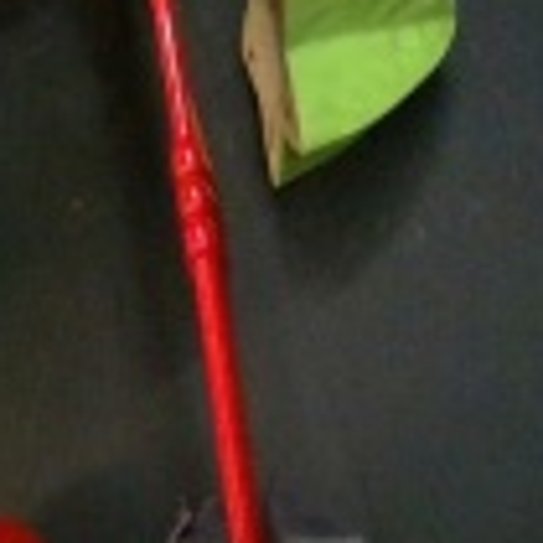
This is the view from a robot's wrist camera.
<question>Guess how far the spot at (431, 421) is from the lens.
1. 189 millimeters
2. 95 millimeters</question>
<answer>1</answer>
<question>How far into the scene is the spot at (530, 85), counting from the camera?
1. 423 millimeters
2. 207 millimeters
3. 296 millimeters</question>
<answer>2</answer>
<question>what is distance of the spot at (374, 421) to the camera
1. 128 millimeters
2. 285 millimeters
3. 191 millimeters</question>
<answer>3</answer>
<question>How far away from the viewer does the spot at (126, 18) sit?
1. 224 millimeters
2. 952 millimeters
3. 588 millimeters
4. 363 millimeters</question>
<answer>1</answer>
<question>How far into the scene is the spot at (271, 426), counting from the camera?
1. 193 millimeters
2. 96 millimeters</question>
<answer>1</answer>
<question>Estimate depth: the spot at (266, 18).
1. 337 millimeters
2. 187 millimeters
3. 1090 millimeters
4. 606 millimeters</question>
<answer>2</answer>
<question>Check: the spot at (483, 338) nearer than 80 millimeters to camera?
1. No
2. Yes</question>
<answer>1</answer>
